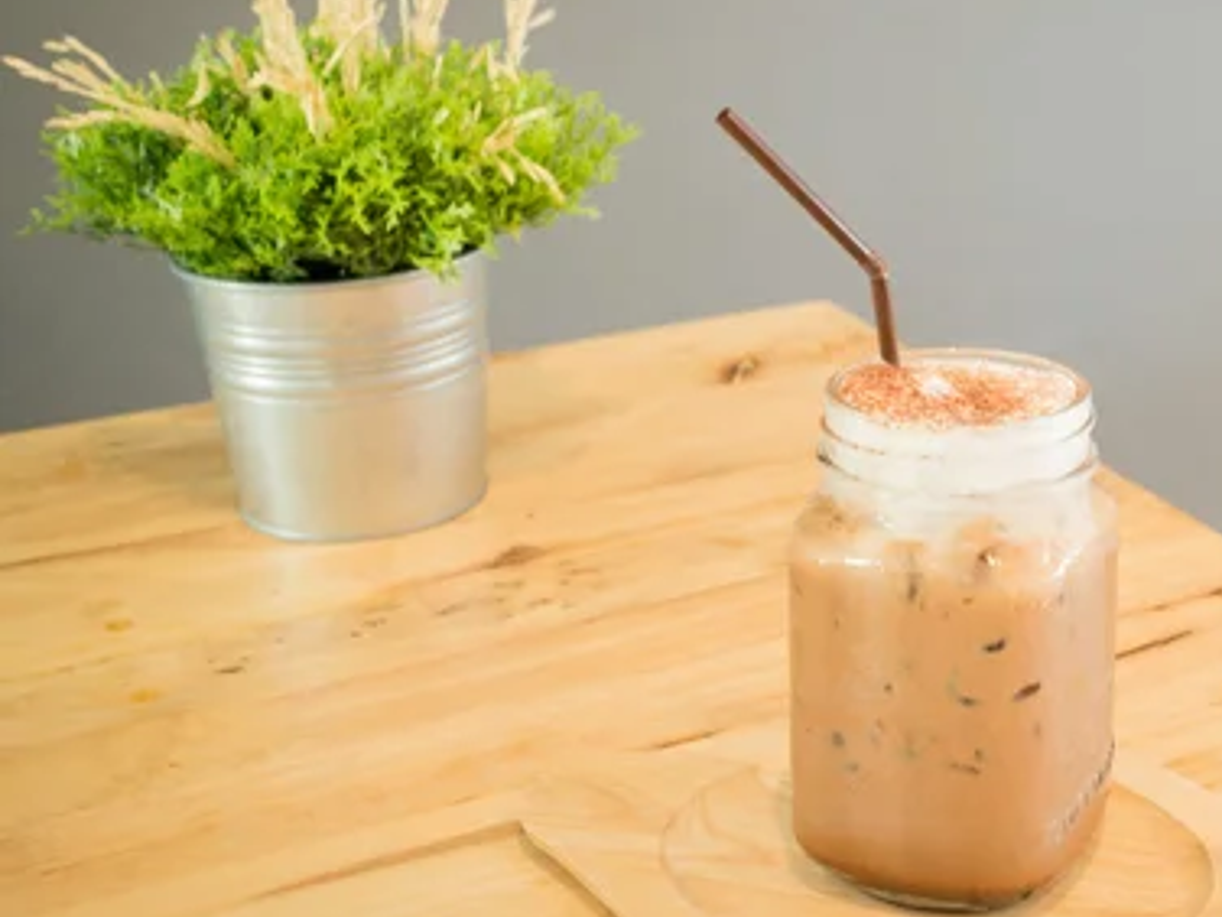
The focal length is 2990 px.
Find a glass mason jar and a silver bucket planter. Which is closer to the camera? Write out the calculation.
Glass mason jar: pixel (953, 632), depth ≈ 71.9 cm
Silver bucket planter: pixel (349, 398), depth ≈ 93.9 cm
Depths: 71.9 < 93.9
Answer: glass mason jar
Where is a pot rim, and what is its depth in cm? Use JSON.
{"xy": [316, 284], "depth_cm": 92.0}
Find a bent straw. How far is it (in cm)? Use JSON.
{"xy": [827, 222], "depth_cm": 75.9}
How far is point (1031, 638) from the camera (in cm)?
72.4
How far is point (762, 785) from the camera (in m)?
0.796
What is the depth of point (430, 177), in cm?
92.0
